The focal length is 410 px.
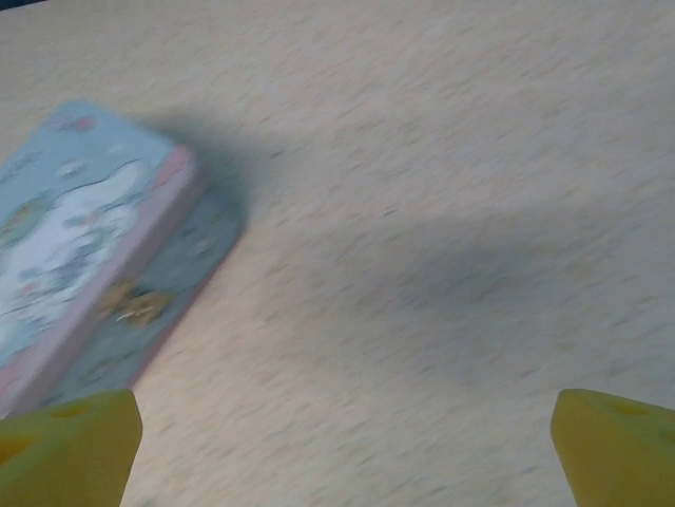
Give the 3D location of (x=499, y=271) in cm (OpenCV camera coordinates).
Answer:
(9.4, 0.8, 24.2)

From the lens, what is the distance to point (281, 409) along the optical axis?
234mm

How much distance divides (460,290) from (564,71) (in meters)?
0.186

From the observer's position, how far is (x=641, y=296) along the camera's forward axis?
22.1cm

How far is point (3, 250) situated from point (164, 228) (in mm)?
92

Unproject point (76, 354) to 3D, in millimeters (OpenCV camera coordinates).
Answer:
(-131, 48, 205)

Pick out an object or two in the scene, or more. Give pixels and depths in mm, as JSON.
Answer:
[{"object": "tin", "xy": [89, 248], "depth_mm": 213}]

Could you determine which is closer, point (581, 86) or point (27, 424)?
point (27, 424)

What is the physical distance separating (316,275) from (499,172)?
0.449 ft

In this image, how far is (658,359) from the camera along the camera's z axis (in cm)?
20.7

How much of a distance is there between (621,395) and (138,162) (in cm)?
28.4

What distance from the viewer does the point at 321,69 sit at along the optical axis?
345 mm

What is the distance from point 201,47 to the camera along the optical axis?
0.391 meters

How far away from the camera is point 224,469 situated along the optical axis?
0.227 metres

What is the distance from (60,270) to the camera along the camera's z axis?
0.211 metres

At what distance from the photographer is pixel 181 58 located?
0.390 meters

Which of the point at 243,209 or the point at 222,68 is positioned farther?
the point at 222,68

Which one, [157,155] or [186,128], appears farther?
[186,128]
